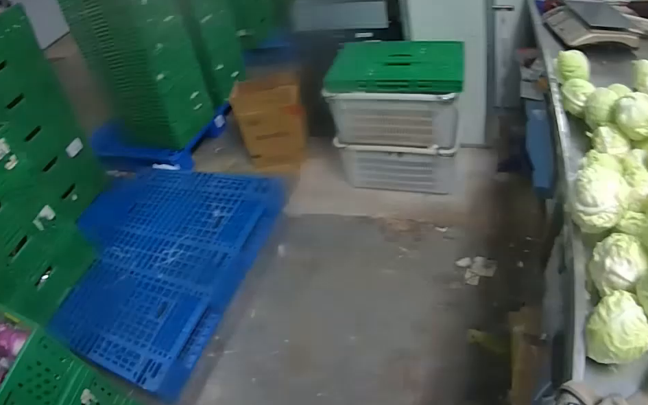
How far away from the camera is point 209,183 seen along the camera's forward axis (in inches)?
91.69

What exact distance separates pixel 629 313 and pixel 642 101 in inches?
21.21

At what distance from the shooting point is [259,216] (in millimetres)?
2084

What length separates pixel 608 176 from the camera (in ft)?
2.165

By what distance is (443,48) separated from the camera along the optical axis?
1847 millimetres

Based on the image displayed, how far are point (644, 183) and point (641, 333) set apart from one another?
34.1 centimetres

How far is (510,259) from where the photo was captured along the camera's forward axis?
1.710 metres

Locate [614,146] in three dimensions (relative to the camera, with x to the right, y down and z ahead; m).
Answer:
(0.713, -0.141, 0.848)

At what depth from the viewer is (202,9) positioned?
2.494 m

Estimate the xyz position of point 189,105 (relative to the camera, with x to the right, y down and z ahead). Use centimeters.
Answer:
(-86.1, -62.7, 257.6)

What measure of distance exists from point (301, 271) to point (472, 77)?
1.220m

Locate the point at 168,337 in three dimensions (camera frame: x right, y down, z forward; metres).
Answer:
(-0.650, 0.563, 1.615)

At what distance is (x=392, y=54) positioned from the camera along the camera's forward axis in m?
1.909

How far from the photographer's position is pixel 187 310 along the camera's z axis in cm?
170.5

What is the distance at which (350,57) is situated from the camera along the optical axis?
1.891 metres
